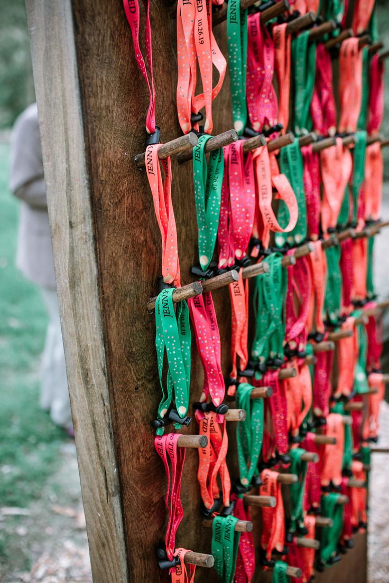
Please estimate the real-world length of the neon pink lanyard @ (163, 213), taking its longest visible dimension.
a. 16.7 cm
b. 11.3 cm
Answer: a. 16.7 cm
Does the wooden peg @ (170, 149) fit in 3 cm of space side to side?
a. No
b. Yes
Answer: b. Yes
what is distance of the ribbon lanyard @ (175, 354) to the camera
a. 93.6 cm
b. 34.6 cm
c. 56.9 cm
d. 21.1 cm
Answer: a. 93.6 cm
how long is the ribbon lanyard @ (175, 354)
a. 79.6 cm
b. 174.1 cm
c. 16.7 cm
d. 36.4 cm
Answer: c. 16.7 cm
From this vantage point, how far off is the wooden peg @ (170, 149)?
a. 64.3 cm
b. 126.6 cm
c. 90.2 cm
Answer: c. 90.2 cm
